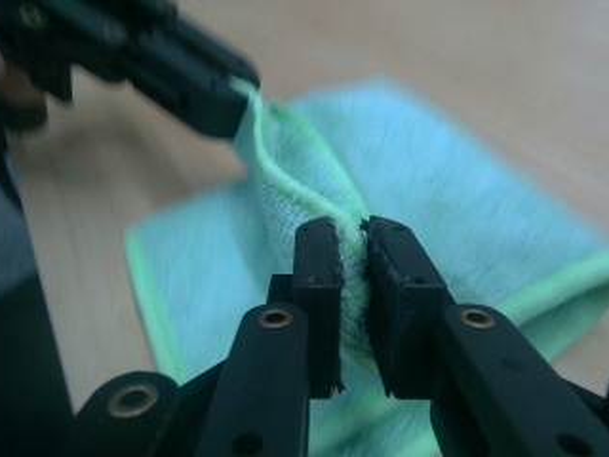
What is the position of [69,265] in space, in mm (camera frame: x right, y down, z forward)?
(-103, 16, 184)

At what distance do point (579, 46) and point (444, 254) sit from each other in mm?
204

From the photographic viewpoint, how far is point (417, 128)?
15.9cm

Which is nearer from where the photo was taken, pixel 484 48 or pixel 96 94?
pixel 484 48

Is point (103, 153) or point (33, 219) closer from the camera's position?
point (33, 219)

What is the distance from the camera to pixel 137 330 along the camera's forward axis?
0.506 feet

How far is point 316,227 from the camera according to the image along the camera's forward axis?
9.0cm

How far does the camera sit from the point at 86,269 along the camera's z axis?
0.593 ft

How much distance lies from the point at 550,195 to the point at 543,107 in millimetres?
62

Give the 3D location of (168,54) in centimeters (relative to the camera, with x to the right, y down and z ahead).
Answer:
(-4.6, -5.9, 14.0)

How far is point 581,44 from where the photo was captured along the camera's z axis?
0.232 m

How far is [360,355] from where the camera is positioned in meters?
0.087

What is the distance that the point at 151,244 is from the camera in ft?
0.571

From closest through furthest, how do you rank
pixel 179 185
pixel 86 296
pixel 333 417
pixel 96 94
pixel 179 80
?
pixel 333 417, pixel 179 80, pixel 86 296, pixel 179 185, pixel 96 94

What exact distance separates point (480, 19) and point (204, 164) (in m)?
0.208

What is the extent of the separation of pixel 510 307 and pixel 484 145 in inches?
4.61

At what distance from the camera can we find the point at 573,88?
20.6cm

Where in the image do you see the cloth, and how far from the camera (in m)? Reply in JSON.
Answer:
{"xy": [482, 210], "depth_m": 0.118}
